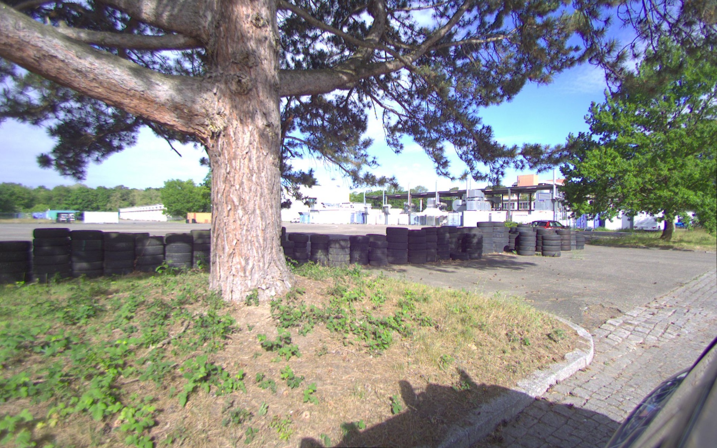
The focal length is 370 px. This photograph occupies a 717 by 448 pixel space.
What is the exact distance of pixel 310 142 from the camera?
25.4 feet

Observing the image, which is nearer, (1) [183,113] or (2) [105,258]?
(1) [183,113]

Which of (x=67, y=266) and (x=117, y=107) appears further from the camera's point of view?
(x=67, y=266)

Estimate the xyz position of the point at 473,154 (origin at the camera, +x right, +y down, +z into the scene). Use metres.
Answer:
(2.70, -1.41, 8.36)

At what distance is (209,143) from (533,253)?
13583 mm

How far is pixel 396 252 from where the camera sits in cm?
1205

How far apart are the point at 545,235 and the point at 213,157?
13563 mm

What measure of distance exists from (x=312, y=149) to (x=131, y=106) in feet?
11.9

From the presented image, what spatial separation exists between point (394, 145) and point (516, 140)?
407 centimetres

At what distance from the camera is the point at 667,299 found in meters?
6.90

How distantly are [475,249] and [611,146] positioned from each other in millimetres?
13087

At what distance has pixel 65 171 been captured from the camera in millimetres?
8511

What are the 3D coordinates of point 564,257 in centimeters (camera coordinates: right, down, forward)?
(771, 132, 1354)

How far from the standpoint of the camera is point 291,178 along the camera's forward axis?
38.0 feet

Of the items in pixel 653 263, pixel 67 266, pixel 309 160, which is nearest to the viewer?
pixel 309 160

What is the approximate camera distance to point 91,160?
8693 mm

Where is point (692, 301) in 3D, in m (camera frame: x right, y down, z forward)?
(6.26, 1.46, 6.85)

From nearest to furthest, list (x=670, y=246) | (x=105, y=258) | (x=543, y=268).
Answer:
(x=105, y=258), (x=543, y=268), (x=670, y=246)

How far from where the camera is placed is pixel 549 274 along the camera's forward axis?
9.79 meters

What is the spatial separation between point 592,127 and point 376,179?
839 inches

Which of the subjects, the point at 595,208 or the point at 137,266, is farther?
the point at 595,208

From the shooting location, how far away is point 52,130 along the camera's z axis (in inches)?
375

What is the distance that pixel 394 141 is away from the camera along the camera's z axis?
1220cm
